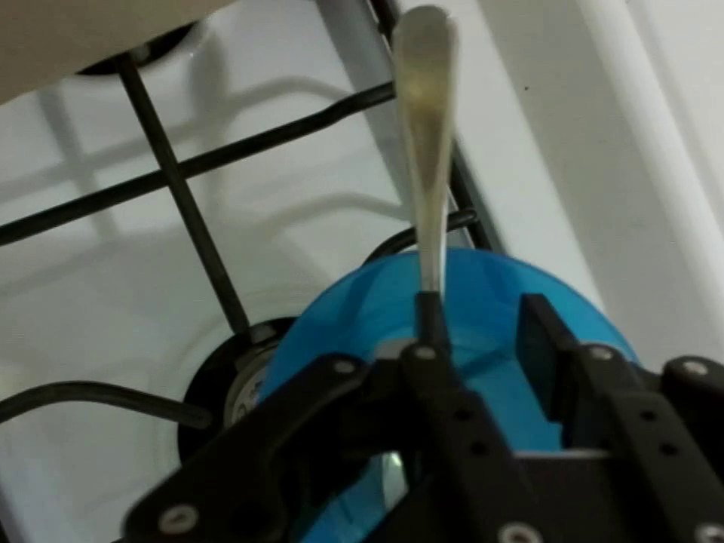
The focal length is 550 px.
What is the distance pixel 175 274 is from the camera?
257 mm

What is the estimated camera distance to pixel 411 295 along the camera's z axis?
17.4 cm

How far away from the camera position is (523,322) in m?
0.163

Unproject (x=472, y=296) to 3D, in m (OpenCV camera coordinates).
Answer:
(0.035, 0.008, 0.175)

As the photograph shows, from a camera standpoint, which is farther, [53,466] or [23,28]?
[53,466]

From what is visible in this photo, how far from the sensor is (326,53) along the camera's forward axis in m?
0.271

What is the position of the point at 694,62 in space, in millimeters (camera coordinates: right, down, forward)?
(141, -89, 231)

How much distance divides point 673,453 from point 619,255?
189 millimetres

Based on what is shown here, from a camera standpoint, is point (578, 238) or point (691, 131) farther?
point (578, 238)

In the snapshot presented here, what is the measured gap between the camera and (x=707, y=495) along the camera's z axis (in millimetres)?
74

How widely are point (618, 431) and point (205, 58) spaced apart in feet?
0.795

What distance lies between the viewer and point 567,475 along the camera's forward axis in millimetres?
90

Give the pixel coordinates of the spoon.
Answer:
(426,113)

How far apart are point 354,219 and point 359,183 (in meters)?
0.018

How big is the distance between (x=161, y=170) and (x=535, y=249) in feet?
0.544

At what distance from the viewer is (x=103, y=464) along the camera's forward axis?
24.2cm

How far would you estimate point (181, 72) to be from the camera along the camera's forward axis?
26.0 cm

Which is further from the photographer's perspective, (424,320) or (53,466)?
(53,466)
